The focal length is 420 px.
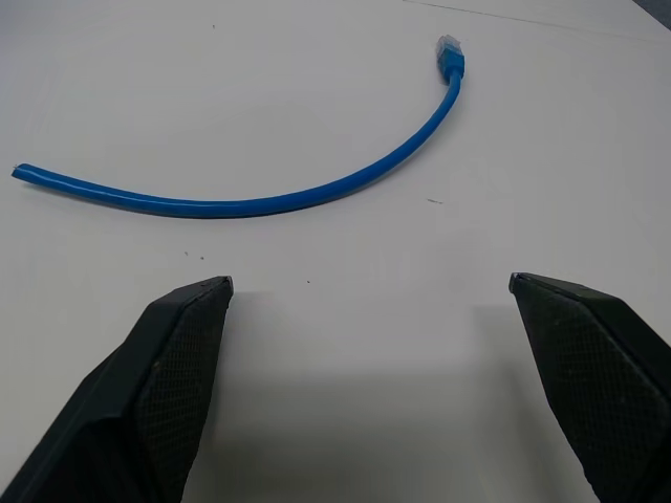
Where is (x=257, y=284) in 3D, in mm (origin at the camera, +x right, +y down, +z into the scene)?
(-21, 9, 116)

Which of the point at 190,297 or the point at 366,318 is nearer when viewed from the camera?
the point at 190,297

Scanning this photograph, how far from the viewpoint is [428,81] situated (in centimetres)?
19.4

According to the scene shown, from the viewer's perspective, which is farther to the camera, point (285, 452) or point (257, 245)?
point (257, 245)

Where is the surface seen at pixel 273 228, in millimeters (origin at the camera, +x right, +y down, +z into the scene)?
(-18, -7, 129)

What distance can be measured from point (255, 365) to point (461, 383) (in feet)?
0.173

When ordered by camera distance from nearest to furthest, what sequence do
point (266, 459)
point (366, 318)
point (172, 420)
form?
point (172, 420)
point (266, 459)
point (366, 318)

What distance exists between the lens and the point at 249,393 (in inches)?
3.85

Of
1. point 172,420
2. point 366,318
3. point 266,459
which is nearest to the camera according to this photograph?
point 172,420

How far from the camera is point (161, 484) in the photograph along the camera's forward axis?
62 millimetres

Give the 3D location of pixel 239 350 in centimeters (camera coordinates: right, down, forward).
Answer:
(-2.3, 2.5, 10.4)

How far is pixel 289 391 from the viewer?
10.0 cm

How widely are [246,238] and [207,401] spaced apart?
0.184 ft

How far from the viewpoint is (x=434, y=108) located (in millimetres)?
180

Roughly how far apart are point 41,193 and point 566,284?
5.75 inches

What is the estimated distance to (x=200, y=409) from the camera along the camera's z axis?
0.255 feet

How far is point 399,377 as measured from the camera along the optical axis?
0.348 feet

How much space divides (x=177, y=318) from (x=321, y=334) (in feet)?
0.153

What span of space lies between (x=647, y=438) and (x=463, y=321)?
5.8 cm

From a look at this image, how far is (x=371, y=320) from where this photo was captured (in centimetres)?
11.5

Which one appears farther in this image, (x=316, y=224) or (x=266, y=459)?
(x=316, y=224)

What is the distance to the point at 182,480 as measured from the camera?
0.070 m

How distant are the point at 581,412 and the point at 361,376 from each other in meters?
0.049
